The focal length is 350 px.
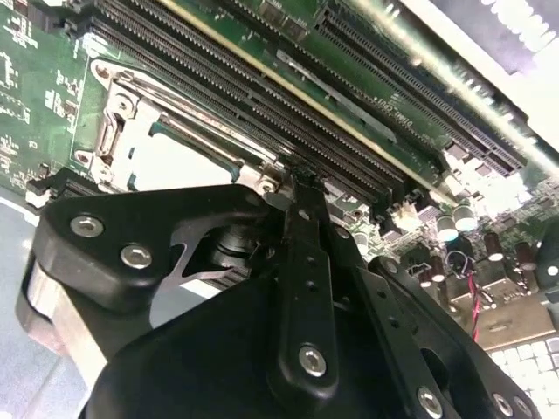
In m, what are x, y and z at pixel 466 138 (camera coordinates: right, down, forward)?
(0.065, -0.024, 0.118)

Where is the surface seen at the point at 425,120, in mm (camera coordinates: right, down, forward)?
(55, -32, 127)

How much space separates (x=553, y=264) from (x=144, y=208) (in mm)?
172

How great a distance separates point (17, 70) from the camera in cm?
14.5

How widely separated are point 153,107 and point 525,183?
15.3 centimetres

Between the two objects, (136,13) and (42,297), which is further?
(136,13)

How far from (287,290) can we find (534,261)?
13.9 centimetres

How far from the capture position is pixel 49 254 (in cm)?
6.6

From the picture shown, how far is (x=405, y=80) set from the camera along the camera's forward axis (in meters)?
0.11

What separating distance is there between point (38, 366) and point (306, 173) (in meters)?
0.17

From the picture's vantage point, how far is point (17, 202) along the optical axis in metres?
0.21

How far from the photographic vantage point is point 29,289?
0.07m

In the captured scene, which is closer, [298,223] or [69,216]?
[69,216]

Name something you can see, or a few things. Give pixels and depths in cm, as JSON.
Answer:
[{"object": "cpu cover", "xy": [130, 123], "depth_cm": 14.5}]

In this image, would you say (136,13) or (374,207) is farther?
(374,207)

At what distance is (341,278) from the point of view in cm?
10.1

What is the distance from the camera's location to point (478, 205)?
15.0 cm

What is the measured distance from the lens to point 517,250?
0.16m
